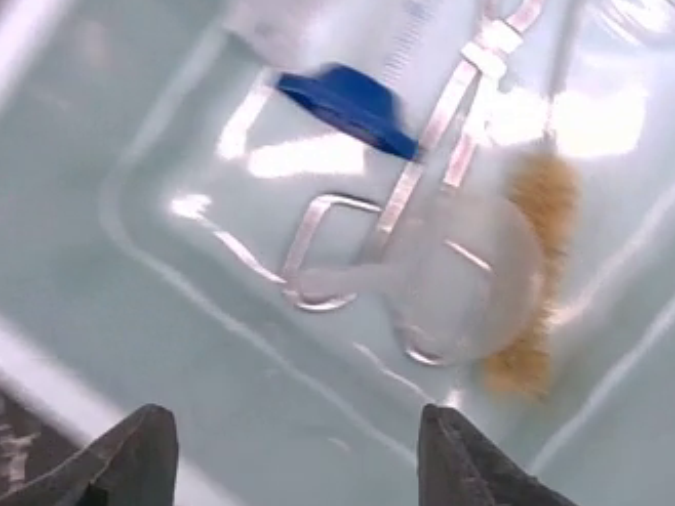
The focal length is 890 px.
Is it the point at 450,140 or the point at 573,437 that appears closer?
the point at 573,437

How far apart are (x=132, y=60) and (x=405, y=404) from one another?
0.164 metres

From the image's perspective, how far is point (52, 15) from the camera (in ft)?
0.667

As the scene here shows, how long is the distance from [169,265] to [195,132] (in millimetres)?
51

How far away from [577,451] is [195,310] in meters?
0.137

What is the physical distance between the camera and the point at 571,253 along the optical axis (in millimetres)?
336

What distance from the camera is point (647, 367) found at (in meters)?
0.292

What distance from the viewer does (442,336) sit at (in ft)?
1.127

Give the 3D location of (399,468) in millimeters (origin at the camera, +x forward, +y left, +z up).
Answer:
(299, -21, -74)

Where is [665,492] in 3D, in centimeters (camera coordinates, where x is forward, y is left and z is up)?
(23.0, -8.6, -6.3)

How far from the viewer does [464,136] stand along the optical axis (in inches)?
13.25

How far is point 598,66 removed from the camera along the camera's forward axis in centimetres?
33.1

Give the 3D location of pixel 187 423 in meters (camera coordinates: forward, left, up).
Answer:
(0.229, 0.039, -0.044)

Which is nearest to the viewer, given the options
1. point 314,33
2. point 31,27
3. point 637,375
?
point 31,27

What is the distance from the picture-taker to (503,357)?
340 mm

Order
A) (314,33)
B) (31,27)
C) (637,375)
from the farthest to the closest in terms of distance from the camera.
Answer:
(314,33) > (637,375) > (31,27)

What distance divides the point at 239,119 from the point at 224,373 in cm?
11.0

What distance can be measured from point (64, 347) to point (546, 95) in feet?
0.659

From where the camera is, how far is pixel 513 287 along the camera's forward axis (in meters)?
0.338

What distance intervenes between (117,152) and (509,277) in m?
0.150

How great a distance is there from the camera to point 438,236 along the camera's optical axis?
34.1cm

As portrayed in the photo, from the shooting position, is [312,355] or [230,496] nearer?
[230,496]

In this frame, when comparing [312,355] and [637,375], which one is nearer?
[637,375]
